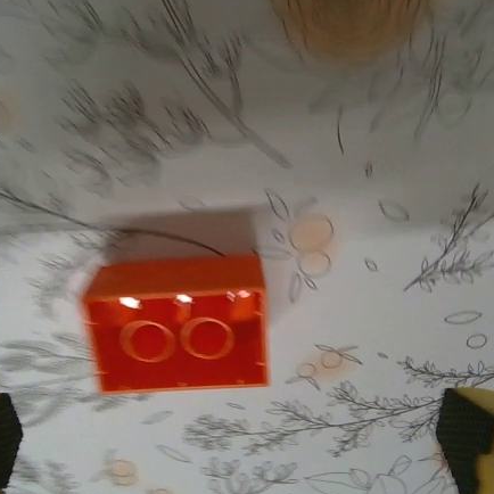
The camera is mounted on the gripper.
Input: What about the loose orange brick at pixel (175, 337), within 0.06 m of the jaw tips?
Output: yes
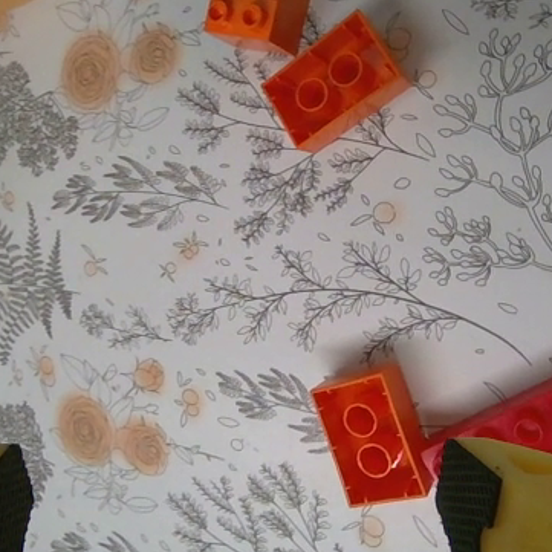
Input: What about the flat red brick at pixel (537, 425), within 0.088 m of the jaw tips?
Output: no
